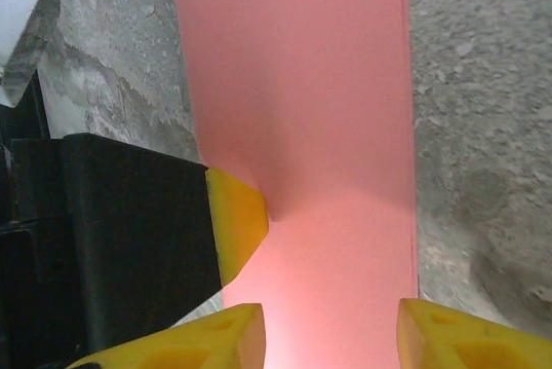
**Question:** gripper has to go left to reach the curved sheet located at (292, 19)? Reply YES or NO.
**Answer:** YES

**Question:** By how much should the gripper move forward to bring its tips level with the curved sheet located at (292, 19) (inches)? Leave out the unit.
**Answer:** 2.5

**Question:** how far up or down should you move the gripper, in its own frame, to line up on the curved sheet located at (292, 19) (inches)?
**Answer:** 2.4 up

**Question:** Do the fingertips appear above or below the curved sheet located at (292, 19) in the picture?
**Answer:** below

